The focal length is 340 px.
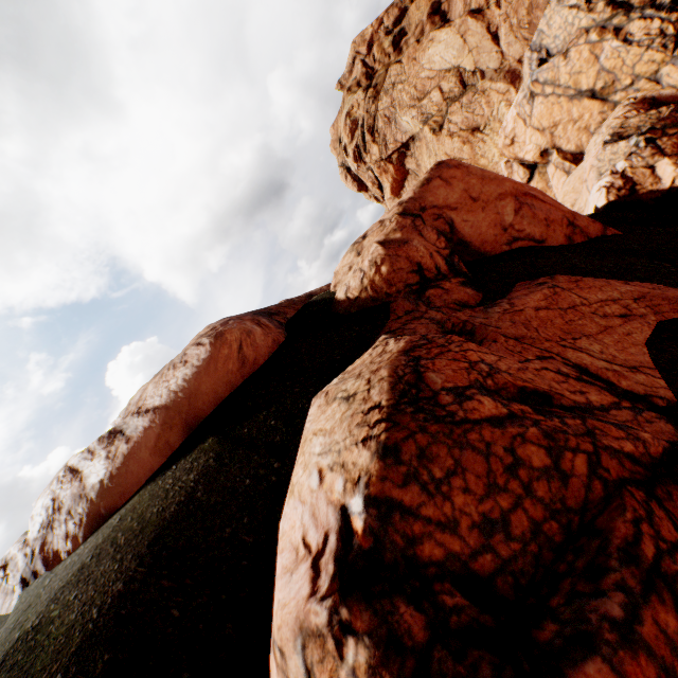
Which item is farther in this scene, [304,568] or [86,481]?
[86,481]

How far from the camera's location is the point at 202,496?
443cm

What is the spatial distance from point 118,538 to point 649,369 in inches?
294

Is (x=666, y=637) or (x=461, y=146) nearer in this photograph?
(x=666, y=637)

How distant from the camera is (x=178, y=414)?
596 centimetres

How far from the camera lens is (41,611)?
4102 millimetres

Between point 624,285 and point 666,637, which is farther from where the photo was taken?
point 624,285

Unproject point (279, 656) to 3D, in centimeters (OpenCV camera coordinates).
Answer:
(-44, 232, 248)

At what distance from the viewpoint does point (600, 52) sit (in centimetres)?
1758

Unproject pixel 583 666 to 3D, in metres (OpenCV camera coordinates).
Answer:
(1.31, 1.76, 1.82)

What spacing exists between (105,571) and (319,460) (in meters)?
3.19

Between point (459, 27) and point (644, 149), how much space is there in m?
26.8

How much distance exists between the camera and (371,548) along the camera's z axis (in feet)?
7.92

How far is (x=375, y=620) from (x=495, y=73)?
37.1 metres

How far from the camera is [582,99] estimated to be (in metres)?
19.1

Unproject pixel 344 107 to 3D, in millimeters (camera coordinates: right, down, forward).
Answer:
(685, -27227, 39875)

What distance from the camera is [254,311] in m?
9.49

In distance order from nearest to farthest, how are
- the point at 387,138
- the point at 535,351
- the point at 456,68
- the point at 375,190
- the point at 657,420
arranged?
the point at 657,420
the point at 535,351
the point at 456,68
the point at 387,138
the point at 375,190

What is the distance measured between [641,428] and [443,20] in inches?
1651

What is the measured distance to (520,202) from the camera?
816 cm

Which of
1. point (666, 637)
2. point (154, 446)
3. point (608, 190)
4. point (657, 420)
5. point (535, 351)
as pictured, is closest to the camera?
point (666, 637)

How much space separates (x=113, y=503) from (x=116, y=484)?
29cm

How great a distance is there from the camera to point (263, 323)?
7.88 m
